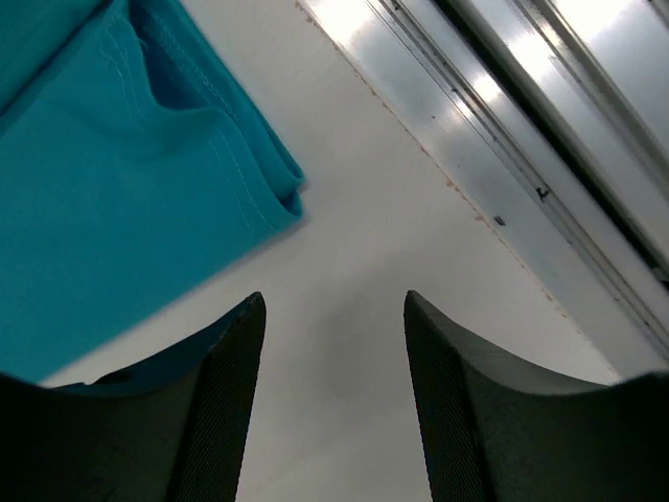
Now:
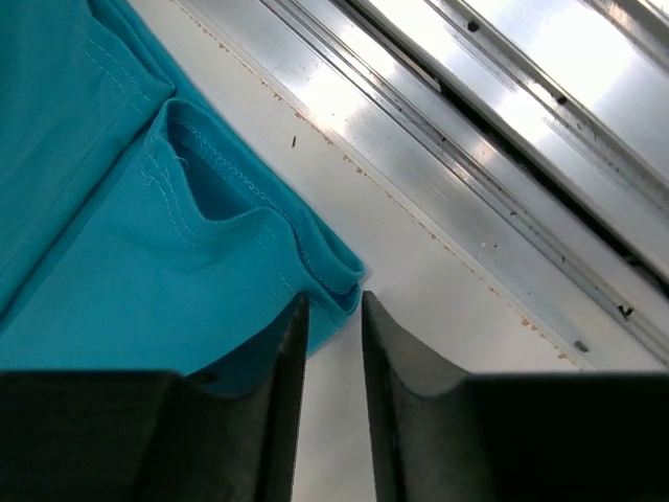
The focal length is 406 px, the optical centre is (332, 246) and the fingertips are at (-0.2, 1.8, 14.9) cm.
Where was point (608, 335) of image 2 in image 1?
[526, 213]
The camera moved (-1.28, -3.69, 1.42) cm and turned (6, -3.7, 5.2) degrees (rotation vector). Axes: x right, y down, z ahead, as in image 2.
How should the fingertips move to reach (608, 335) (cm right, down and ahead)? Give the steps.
Same point in image 1: (526, 213)
Lens distortion: small
With the camera's turn undone = (526, 213) rotated by (-6, 3.7, -5.2) degrees = (556, 236)
Shift in y = 236 − 335 = -99 px
Pixels from centre = 236 − 246 = -10 px
Depth = (focal length × move down − pixels from centre × move ahead) / shift = (406 × (-3.69) − (-10) × 1.42) / (-99) = (-1498.14 − (-14.2)) / (-99) = -1483.94 / (-99) = 15.0 cm
Right of the camera ≈ 10.5 cm
Down from the camera ≈ 3.4 cm
From the fingertips = (right, down, depth) − fingertips = (10.5, 3.4, 15.0) − (-0.2, 1.8, 14.9) = (10.7, 1.6, 0.1) cm
Would closing now pinch that exact spot? no
